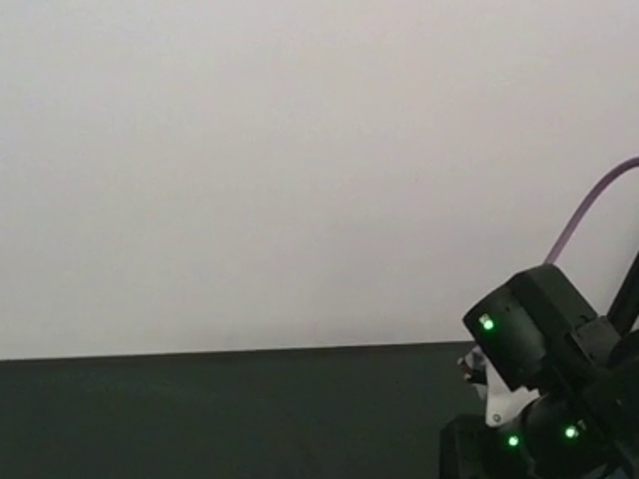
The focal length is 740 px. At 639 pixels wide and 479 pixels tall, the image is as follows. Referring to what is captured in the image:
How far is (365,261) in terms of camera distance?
75.3 centimetres

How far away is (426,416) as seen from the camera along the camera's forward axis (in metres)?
0.702

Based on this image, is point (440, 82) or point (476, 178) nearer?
point (440, 82)

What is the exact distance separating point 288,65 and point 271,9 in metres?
0.047

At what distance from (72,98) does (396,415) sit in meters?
0.390

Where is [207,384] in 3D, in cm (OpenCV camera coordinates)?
(-9.9, 13.0, 67.0)

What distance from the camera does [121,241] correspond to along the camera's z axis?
63.9cm

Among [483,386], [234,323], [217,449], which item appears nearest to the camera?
[483,386]

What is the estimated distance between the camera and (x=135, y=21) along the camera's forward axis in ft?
1.845

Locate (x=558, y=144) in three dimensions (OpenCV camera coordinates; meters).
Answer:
(0.256, -0.102, 0.780)

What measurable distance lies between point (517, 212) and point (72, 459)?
50.9cm

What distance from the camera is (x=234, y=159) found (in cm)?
64.4

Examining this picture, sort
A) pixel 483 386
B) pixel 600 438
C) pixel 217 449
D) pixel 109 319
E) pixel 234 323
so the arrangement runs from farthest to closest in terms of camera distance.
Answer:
pixel 234 323 > pixel 109 319 > pixel 217 449 > pixel 483 386 > pixel 600 438

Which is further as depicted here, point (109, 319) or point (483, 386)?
point (109, 319)

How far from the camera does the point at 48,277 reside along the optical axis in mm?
630

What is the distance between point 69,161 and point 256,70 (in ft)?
0.528

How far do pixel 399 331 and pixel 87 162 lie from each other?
38.3 cm

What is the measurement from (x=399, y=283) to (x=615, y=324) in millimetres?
375

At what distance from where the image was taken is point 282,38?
0.610m

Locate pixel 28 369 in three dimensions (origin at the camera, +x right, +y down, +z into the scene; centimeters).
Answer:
(-23.9, 10.8, 63.4)

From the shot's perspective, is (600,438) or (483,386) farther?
(483,386)

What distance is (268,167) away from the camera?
66.1 centimetres

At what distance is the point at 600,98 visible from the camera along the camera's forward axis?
0.776 m
